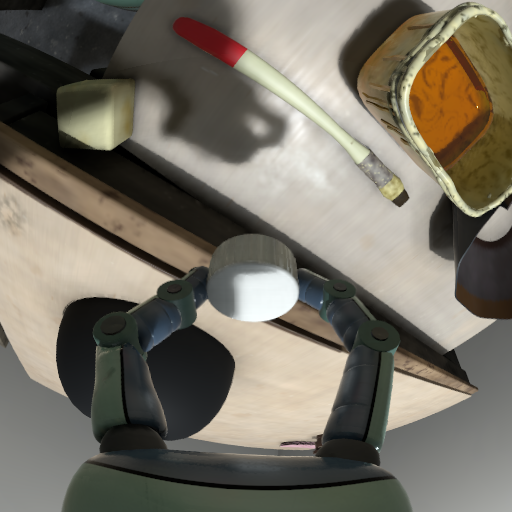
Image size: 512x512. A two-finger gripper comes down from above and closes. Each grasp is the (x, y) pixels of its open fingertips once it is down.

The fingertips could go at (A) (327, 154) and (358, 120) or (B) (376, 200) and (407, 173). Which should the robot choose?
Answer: A

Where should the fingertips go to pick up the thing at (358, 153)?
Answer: [[297, 130], [330, 93]]

